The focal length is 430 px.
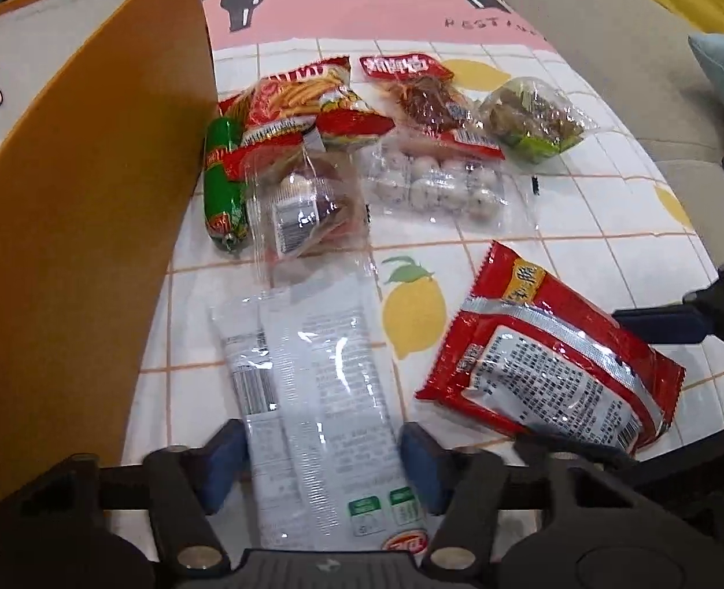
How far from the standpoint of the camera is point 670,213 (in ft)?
0.827

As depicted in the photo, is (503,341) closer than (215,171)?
Yes

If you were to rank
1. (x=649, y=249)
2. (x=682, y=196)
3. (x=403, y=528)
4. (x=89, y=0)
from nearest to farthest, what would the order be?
(x=403, y=528), (x=89, y=0), (x=649, y=249), (x=682, y=196)

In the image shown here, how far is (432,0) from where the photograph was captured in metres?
0.384

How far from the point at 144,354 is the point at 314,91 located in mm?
146

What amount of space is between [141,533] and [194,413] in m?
0.055

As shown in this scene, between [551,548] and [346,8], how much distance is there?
1.436ft

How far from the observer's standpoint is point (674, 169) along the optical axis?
30.1cm

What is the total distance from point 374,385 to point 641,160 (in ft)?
0.929

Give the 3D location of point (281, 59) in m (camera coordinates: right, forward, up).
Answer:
(-0.058, 0.294, 0.182)

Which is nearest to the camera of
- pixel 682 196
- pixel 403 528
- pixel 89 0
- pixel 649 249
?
pixel 403 528

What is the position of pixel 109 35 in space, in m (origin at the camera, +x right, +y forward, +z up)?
(-0.082, 0.109, 0.091)

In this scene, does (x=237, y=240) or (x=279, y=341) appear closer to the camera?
(x=279, y=341)

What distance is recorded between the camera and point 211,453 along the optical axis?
0.364 ft

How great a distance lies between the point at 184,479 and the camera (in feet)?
0.264

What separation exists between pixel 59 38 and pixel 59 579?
0.282m

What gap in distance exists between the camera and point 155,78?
14.9 cm

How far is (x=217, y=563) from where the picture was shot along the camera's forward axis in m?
0.053

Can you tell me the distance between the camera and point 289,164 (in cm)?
18.0

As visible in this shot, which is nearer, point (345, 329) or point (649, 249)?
point (345, 329)

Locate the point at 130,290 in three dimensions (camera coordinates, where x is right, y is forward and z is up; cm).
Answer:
(-9.2, 15.6, 0.3)

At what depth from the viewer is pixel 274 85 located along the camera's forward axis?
196 mm
